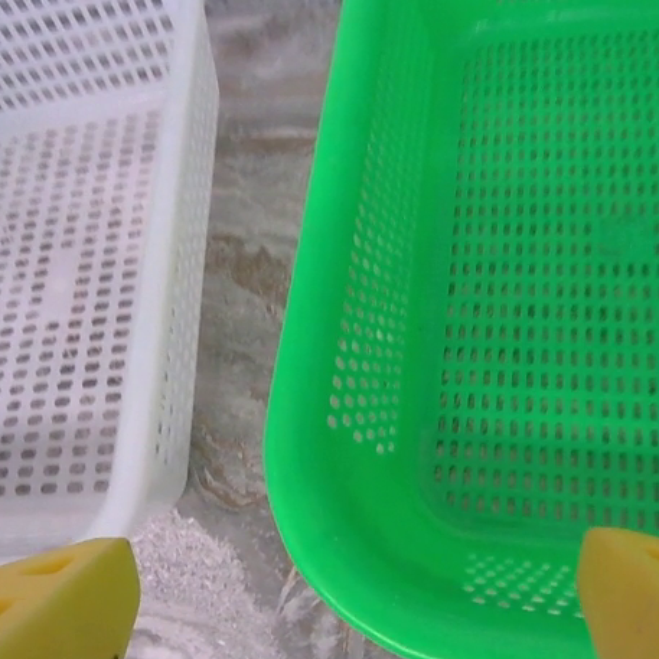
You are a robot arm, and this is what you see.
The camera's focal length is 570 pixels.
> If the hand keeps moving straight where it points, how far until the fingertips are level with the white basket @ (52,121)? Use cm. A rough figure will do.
Approximately 36 cm.
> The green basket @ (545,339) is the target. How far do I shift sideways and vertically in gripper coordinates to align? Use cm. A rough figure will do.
Go 9 cm to the right and 4 cm down.
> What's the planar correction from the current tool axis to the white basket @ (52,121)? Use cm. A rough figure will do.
Aligning the claw with the white basket @ (52,121) in the gripper's own frame takes 21 cm to the left and 5 cm up.
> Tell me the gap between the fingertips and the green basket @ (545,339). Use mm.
206 mm, roughly.
